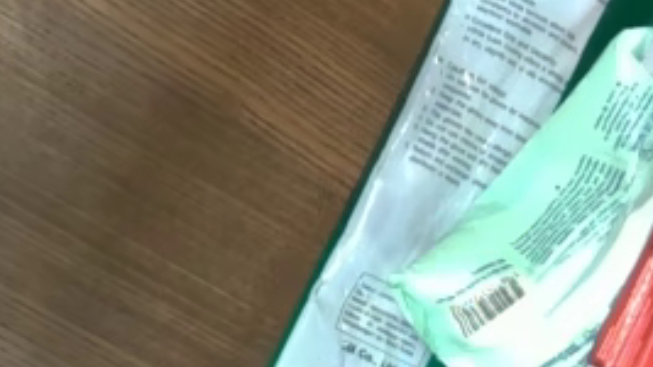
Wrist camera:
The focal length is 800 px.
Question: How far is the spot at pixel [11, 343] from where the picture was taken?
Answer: Somewhere near 275 mm.

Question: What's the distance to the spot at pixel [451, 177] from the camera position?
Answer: I'd say 281 mm.

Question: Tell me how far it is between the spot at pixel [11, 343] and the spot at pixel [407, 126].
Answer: I get 160 mm.

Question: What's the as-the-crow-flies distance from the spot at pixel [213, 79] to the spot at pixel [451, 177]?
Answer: Approximately 91 mm.

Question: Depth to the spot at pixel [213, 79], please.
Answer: It's 286 mm away.

